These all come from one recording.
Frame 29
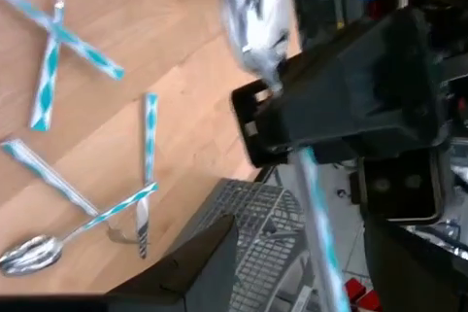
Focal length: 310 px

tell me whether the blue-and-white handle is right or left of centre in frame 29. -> right
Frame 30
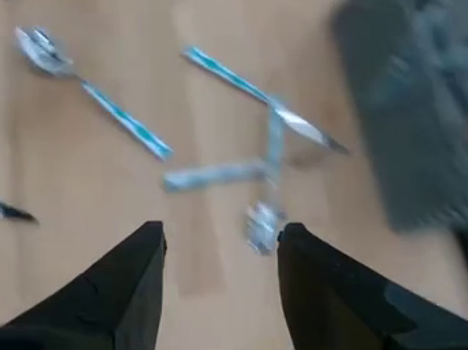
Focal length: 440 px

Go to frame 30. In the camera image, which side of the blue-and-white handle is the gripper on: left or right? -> right
